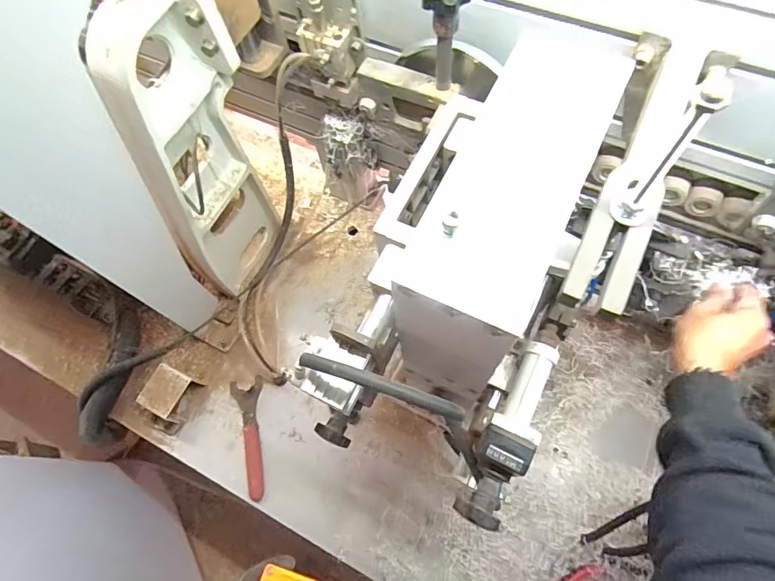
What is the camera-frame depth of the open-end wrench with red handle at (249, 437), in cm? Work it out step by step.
Edge pixels: (256, 377), (258, 502)
Real size parallel to the image plane ≈ 23.2 cm
Size in the image = √((258 - 256)² + (502 - 377)²) = 125 px
Focal length ≈ 460 px
Depth = focal length · real size / size in the image = 460 · 23.2 / 125 = 85.4 cm
